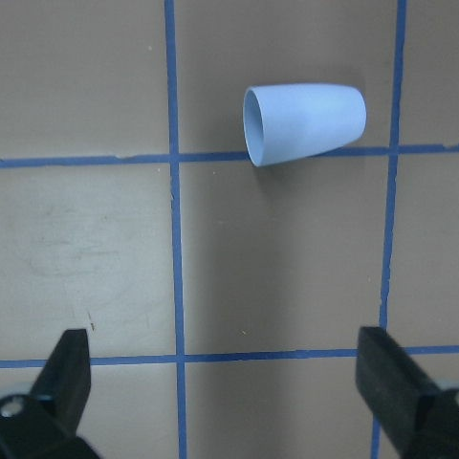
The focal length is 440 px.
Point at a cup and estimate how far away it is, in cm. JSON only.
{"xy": [300, 120], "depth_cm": 42.7}
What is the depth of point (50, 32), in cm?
46.0
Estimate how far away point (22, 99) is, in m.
0.470
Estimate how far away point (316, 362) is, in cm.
51.8
